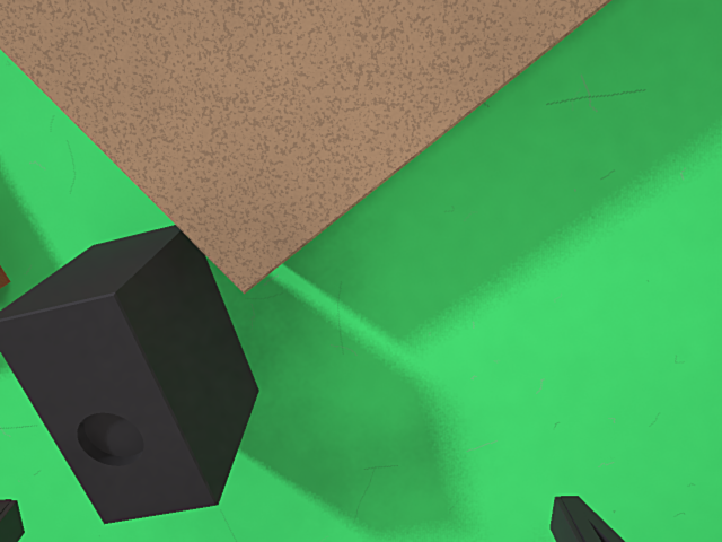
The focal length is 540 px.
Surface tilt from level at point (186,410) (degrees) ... 90 deg
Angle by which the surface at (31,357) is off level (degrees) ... 0 deg
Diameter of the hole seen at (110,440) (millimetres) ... 18 millimetres
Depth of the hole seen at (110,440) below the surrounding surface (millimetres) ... 4 millimetres
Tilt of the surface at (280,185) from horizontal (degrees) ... 0 deg
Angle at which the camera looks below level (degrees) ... 66 deg
